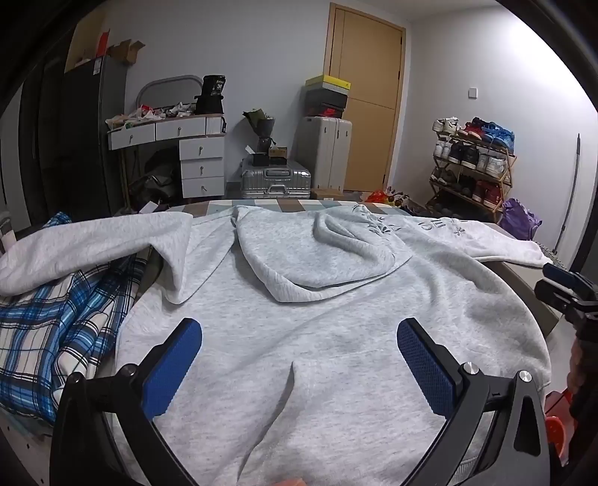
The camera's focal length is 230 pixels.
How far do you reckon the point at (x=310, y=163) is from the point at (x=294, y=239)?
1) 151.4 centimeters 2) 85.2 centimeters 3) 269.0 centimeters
1) 151.4 centimeters
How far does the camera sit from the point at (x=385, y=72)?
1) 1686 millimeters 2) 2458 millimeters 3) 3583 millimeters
1) 1686 millimeters
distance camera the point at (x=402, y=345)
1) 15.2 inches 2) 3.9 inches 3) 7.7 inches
2) 3.9 inches
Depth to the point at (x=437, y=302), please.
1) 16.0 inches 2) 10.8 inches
2) 10.8 inches
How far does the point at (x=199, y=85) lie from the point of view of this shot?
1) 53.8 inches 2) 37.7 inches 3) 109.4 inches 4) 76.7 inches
1) 53.8 inches
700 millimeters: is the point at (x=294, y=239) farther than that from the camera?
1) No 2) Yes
1) No
